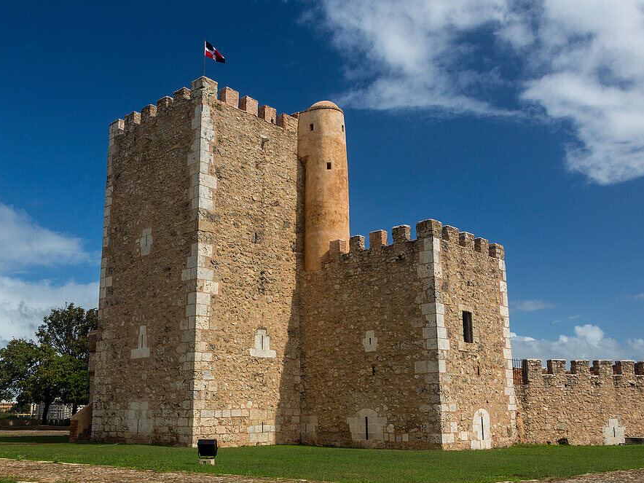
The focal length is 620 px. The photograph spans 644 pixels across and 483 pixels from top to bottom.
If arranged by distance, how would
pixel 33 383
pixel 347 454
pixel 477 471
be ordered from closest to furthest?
pixel 477 471, pixel 347 454, pixel 33 383

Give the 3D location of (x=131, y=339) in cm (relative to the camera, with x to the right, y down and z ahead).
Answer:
(-601, 310, 1952)

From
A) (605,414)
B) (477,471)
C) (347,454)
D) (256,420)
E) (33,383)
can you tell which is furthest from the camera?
(33,383)

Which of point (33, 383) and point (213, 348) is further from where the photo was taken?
point (33, 383)

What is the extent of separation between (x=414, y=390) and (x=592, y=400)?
27.8 feet

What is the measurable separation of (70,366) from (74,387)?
1.41 metres

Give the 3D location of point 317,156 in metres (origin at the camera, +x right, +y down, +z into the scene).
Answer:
(-0.17, -3.04, 22.06)

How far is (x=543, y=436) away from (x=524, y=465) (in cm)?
899

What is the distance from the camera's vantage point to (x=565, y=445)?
20.9m

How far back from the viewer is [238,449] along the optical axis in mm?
17073

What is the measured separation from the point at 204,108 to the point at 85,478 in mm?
12377

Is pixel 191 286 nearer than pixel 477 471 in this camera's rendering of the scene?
No

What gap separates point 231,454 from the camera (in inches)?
584

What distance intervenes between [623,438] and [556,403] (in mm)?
3580

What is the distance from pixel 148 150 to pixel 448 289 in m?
10.9

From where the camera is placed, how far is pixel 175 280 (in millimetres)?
18602

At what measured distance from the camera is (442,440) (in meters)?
17.0

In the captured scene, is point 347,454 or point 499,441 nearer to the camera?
point 347,454

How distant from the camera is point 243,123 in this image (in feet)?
67.7

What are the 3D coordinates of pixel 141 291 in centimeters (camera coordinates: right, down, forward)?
(-573, 160, 1965)

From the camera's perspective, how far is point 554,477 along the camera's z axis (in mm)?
10693

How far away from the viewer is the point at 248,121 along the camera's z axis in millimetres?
20810

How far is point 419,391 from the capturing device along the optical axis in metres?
17.6
